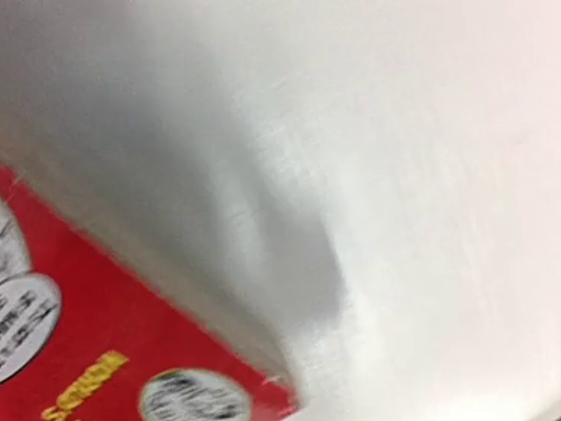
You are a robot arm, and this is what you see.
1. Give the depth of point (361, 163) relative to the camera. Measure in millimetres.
122 millimetres
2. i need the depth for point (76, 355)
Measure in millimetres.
96 millimetres
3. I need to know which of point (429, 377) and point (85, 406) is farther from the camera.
Point (429, 377)
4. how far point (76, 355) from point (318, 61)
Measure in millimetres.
83 millimetres
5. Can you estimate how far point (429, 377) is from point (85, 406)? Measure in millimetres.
97 millimetres
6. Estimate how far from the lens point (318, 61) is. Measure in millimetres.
114 millimetres
